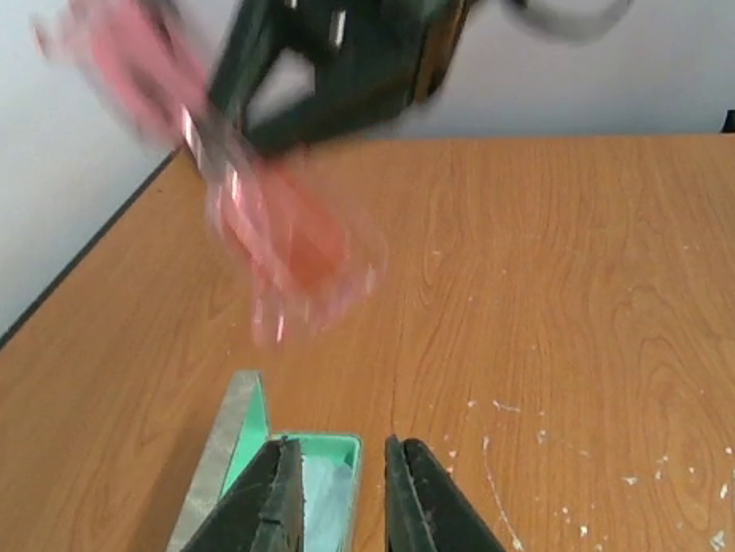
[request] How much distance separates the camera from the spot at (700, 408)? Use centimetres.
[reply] 43.8 centimetres.
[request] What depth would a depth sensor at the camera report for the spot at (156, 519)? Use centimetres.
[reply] 41.1 centimetres.
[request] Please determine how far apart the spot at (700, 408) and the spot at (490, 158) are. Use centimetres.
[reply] 39.1 centimetres.
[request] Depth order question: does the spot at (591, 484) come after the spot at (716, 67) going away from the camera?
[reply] No.
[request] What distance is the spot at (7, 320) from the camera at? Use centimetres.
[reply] 60.3 centimetres.
